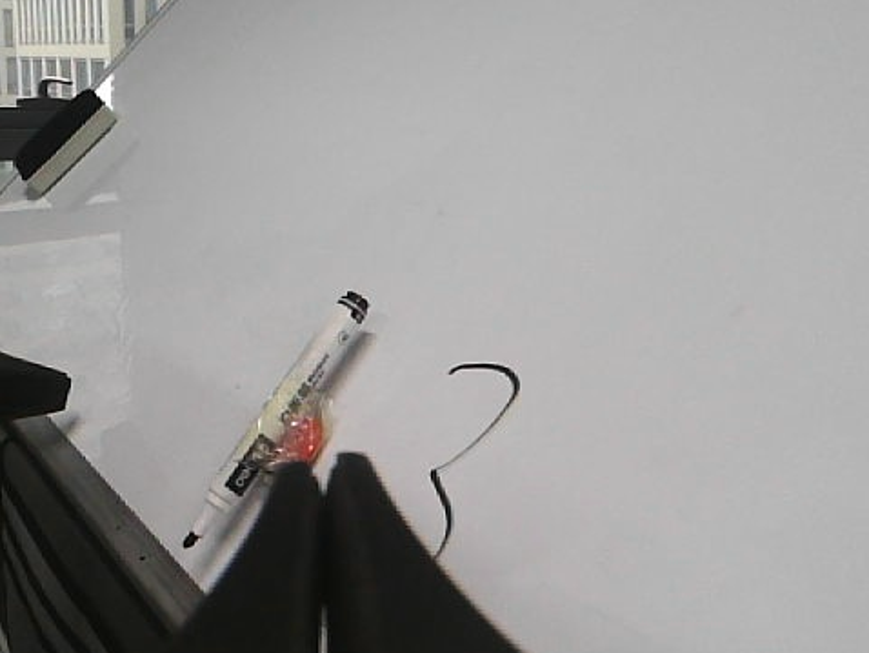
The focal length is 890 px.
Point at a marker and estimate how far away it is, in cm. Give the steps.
Pixel: (331, 339)
Endpoints: (188, 547), (361, 297)
Size in the image = √((361 - 188)² + (547 - 297)²) = 304 px
Real size ≈ 13.6 cm
Distance from the camera = focal length · real size / size in the image = 890 · 13.6 / 304 = 39.8 cm
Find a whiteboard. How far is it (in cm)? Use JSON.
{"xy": [566, 111], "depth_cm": 44.3}
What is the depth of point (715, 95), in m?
0.39
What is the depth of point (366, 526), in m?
0.09
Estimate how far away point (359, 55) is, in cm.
62.6
